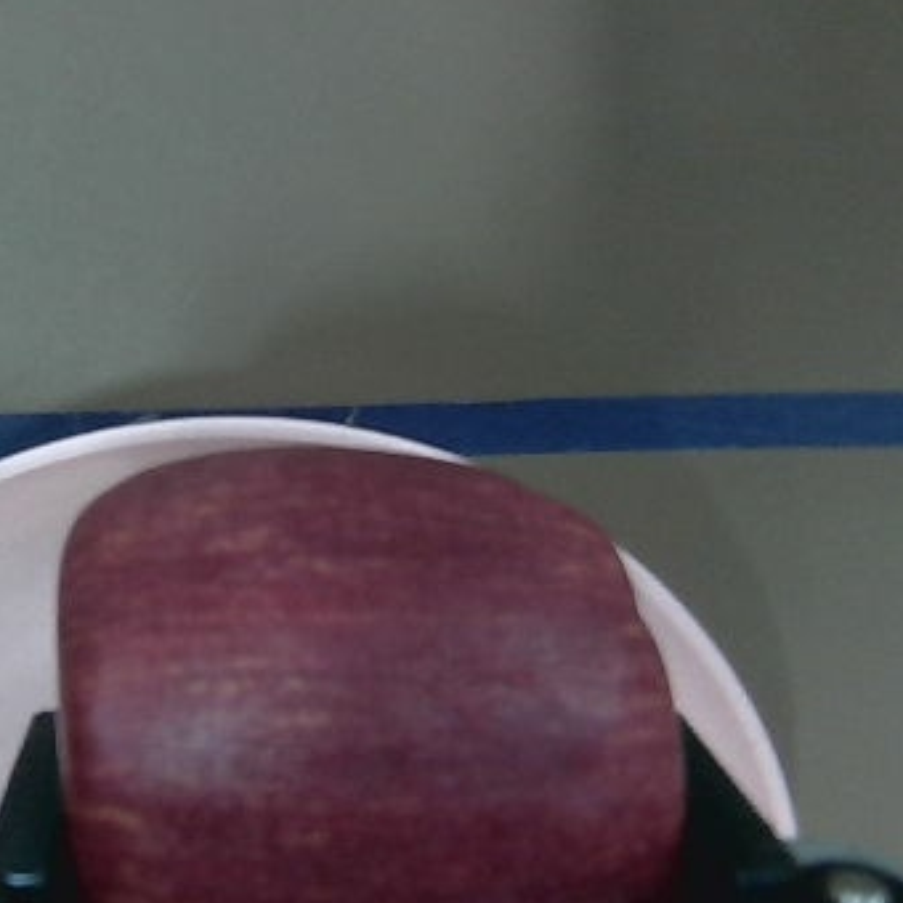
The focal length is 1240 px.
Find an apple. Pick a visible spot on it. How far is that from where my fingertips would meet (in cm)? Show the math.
Where the fingertips would meet: pixel (357, 775), depth ≈ 15.9 cm
Apple: pixel (373, 758), depth ≈ 11.8 cm
Ahead = object depth - fingertip depth = 11.8 - 15.9 = -4.1 cm
Right of the fingertips ≈ -0.2 cm
Down from the fingertips ≈ -1.2 cm
Straight-line distance = sqrt(ahead^2 + right^2 + down^2) = sqrt((-4.1)^2 + (-0.2)^2 + (-1.2)^2) = 4.3 cm
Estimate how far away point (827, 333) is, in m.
0.216
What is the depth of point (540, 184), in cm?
20.8
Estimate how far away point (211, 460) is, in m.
0.146
